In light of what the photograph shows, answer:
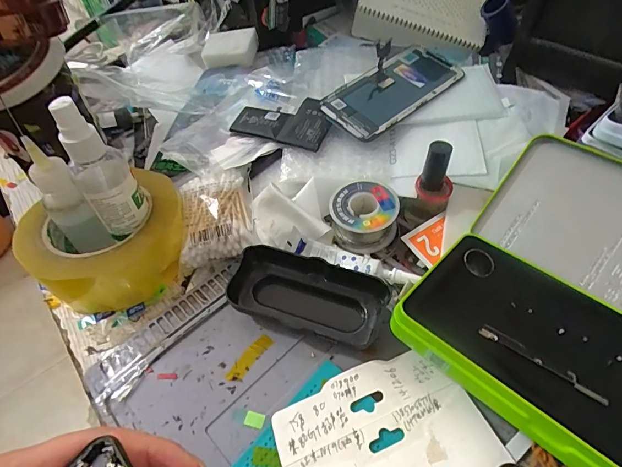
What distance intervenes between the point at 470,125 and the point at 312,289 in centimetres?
20.6

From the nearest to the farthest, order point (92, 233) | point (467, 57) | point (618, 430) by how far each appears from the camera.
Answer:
point (618, 430)
point (92, 233)
point (467, 57)

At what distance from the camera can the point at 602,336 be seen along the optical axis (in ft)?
0.752

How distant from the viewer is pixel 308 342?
0.265 meters

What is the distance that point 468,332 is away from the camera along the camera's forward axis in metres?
0.223

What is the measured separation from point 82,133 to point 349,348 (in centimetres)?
22.0

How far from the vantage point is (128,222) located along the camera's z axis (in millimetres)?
284

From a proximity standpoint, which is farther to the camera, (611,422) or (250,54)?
(250,54)

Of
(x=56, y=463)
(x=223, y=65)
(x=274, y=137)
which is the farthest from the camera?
(x=223, y=65)

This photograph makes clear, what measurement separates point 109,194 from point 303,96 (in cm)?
20.2

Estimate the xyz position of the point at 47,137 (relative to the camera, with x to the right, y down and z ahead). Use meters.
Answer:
(-0.227, -0.082, 0.326)

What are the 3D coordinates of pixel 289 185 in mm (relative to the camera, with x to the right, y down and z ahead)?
(-19, -41, 325)

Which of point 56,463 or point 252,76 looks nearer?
point 56,463

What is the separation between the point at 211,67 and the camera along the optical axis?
0.452 m

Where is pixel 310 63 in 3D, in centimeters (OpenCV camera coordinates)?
(-0.1, -18.0, 40.1)

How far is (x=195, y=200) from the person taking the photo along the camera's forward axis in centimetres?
31.8

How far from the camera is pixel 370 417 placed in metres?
0.226

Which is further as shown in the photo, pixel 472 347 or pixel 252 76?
pixel 252 76

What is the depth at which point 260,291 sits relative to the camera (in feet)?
0.969

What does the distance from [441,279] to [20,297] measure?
1.318 meters

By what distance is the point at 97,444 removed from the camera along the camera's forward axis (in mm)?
162

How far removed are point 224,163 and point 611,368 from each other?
0.309m

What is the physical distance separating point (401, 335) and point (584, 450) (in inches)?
3.88
